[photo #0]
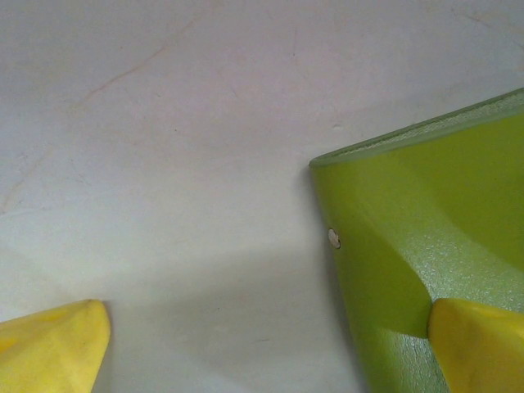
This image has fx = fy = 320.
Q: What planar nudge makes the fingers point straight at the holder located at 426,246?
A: Just 4.3 centimetres right and 2.2 centimetres up.
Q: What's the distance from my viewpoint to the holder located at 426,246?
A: Estimated at 8.8 centimetres.
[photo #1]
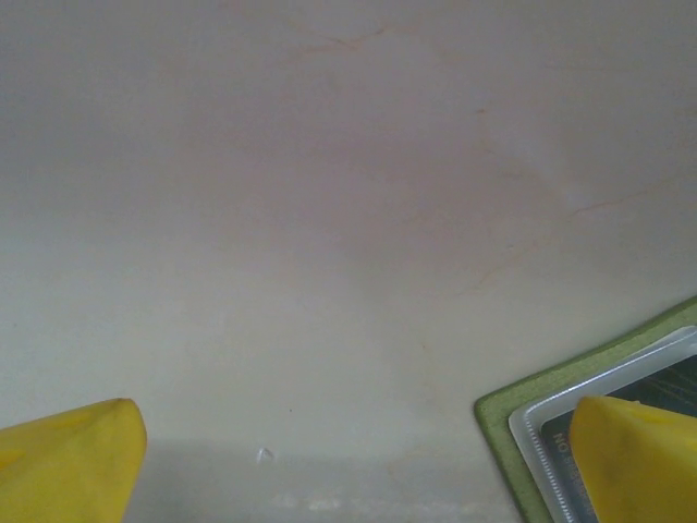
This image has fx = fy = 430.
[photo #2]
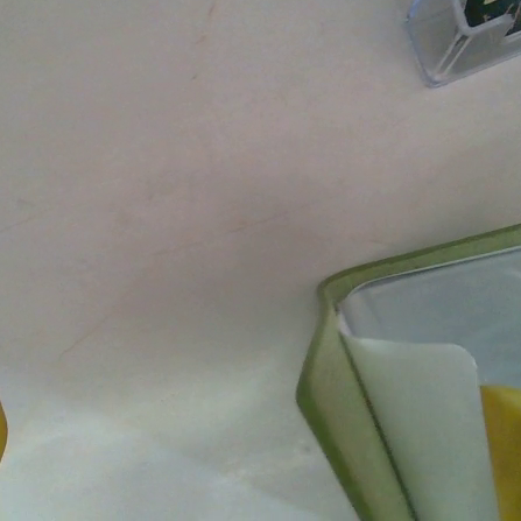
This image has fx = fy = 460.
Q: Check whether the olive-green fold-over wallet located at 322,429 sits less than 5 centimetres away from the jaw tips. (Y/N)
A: N
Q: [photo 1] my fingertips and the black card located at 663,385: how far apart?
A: Looks like 10.3 centimetres.
